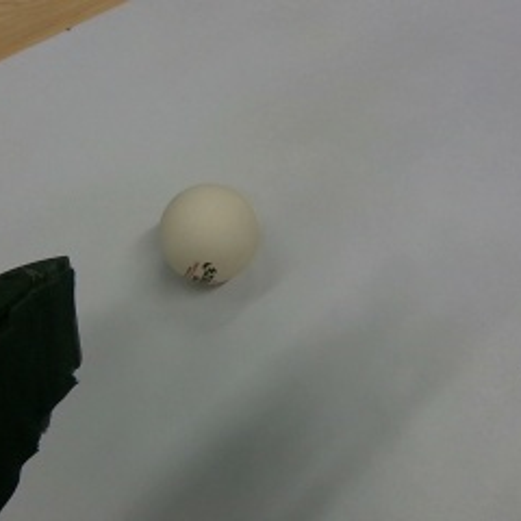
Input: What gripper opening do I need for the ball @ <207, 235>?
A: 17.9 cm B: 4.0 cm C: 8.4 cm D: 1.9 cm
Output: B: 4.0 cm
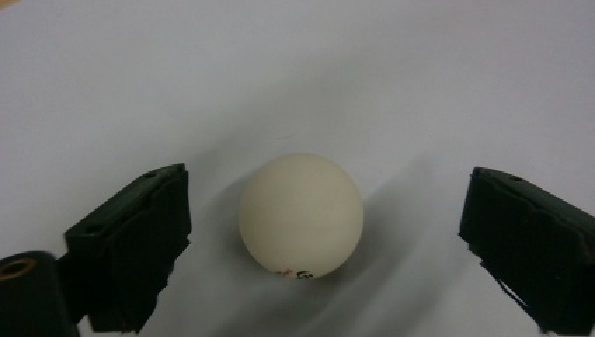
Input: What gripper opening do I need for the cream ball @ <302, 214>?
A: 5.6 cm B: 3.7 cm
Output: B: 3.7 cm
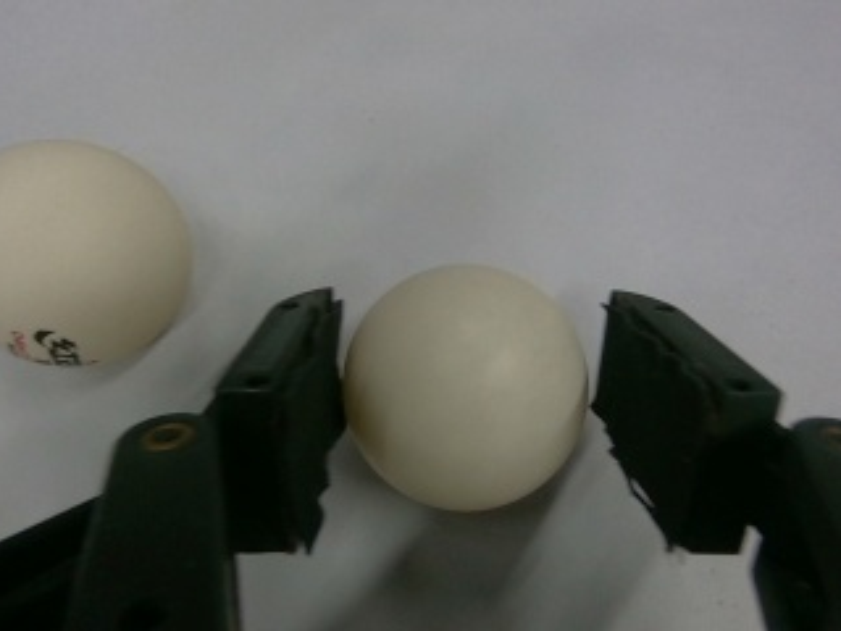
Input: What gripper opening do I need for the white ball @ <466, 385> (cm)?
Output: 3.6 cm
